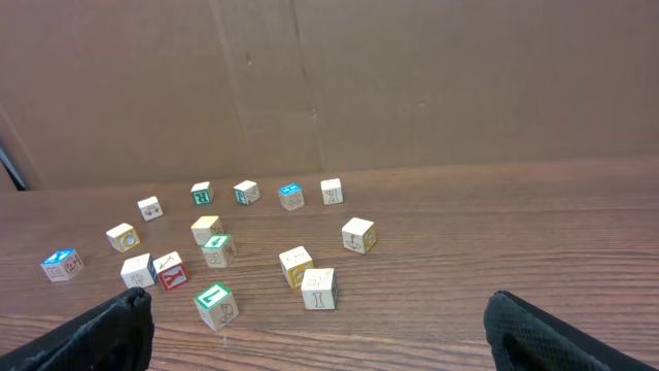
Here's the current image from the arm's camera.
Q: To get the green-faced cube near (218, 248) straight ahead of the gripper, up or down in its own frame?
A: down
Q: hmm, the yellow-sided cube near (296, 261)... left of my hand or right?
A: left
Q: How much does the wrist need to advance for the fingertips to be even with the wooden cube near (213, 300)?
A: 7 in
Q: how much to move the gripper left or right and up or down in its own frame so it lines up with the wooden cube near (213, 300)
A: left: 4 in, down: 7 in
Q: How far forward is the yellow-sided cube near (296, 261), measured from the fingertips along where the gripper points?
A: 9 in
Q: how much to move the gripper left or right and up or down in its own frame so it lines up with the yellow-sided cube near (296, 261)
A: left: 1 in, down: 6 in
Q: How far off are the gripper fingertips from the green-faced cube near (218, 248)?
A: 14 in
